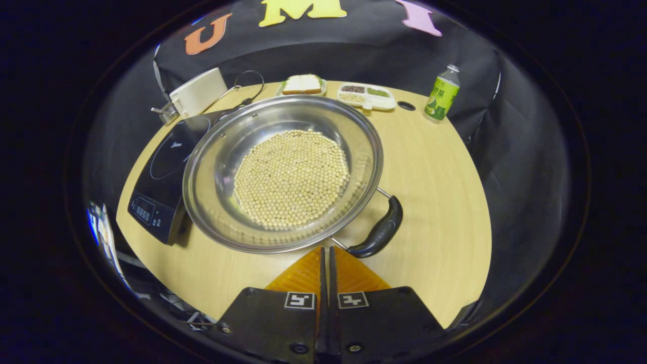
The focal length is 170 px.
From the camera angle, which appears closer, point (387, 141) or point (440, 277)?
point (440, 277)

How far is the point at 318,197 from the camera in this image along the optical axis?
0.701 feet

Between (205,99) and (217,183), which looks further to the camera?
(205,99)

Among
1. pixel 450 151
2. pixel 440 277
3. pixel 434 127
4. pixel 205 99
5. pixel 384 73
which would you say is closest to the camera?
pixel 440 277

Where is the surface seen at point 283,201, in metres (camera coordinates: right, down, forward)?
(-0.056, 0.024, 0.215)

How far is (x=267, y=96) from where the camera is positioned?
44.1 centimetres

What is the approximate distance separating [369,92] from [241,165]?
41.9 centimetres

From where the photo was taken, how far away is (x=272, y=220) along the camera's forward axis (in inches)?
7.90

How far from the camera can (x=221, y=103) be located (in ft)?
1.49

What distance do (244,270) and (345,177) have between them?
20.6 cm

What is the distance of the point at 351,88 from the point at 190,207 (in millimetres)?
527

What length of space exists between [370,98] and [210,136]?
15.94 inches

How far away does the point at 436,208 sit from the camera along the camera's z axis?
0.22m

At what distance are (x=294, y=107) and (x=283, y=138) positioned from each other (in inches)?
2.54

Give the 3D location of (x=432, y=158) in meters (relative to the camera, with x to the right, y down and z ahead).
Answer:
(0.219, -0.062, 0.276)

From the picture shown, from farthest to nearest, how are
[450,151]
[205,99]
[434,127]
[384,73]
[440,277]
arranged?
[384,73]
[205,99]
[434,127]
[450,151]
[440,277]

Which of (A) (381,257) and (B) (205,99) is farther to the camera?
(B) (205,99)

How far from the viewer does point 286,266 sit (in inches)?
7.23

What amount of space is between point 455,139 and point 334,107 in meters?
0.34

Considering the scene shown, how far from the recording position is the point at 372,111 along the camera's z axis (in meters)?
0.36

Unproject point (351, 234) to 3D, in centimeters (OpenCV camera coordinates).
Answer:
(3.5, 7.3, 20.6)

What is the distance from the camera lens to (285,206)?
21.1 cm

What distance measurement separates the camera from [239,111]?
0.734 ft
